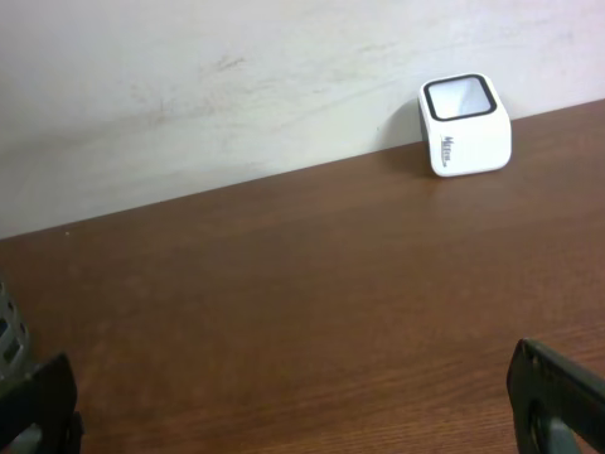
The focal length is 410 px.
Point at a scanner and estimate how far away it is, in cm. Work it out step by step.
Pixel: (466, 126)
Opposite edges: (424, 131), (508, 117)
Size in pixels = √((508 - 424)² + (131 - 117)²) = 85 px
Real size ≈ 9.3 cm
Distance = focal length × real size / size in pixels = 410 × 9.3 / 85 = 44.9 cm
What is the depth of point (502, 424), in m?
0.237
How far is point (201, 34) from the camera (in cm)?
52.8
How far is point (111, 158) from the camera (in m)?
0.606
